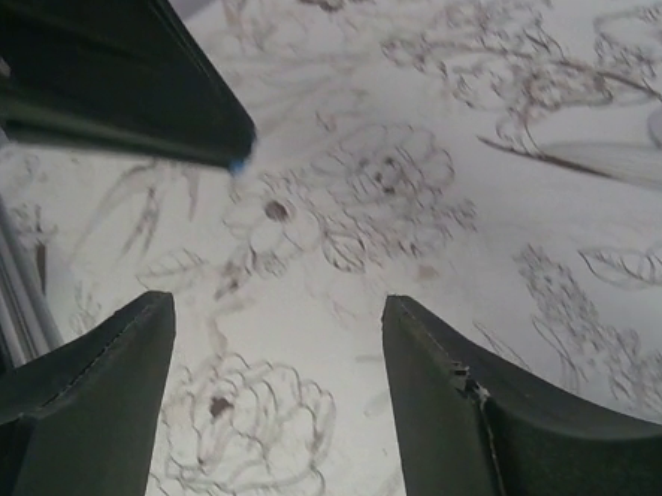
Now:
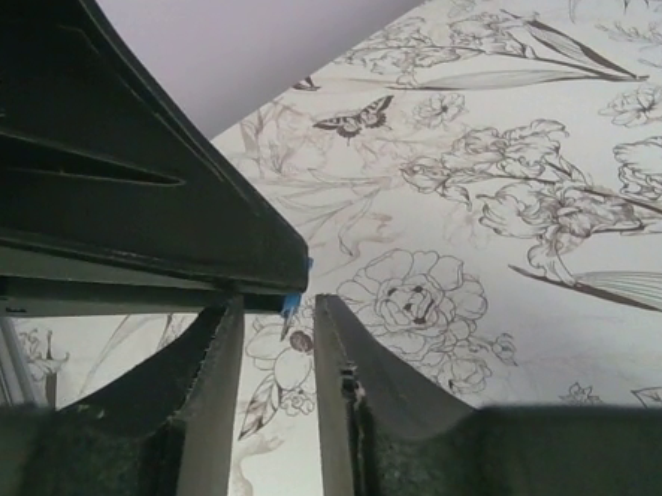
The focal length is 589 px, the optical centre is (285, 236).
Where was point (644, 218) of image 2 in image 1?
[614, 91]
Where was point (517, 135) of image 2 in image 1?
[500, 8]
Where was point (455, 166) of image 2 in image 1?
[435, 41]
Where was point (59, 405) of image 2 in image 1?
[49, 276]
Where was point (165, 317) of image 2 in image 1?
[147, 191]
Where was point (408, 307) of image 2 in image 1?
[379, 178]
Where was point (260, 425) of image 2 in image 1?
[236, 286]
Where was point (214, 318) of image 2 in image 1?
on the gripper
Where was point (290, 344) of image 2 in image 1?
[265, 213]
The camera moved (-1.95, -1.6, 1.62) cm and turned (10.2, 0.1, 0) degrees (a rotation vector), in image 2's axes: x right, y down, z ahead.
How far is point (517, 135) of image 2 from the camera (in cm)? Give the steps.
Match in image 1: (500, 8)
Lens distortion: small
Without the rotation = (500, 8) rotated by (-10.2, -0.1, 0) degrees = (488, 122)
Disparity in x = 488 - 517 = -29 px
Pixels from centre = 488 - 285 = 203 px
Depth = (focal length * move right - pixels from centre * move ahead) / disparity = (589 * (-1.95) - 203 * 1.62) / (-29) = (-1148.55 - 328.86) / (-29) = -1477.41 / (-29) = 50.9 cm
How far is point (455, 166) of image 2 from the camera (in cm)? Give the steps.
Match in image 1: (435, 41)
Lens distortion: small
Without the rotation = (435, 41) rotated by (-10.2, -0.1, 0) degrees = (428, 152)
Disparity in x = 428 - 455 = -27 px
Pixels from centre = 428 - 285 = 143 px
Depth = (focal length * move right - pixels from centre * move ahead) / disparity = (589 * (-1.95) - 143 * 1.62) / (-27) = (-1148.55 - 231.66) / (-27) = -1380.21 / (-27) = 51.1 cm
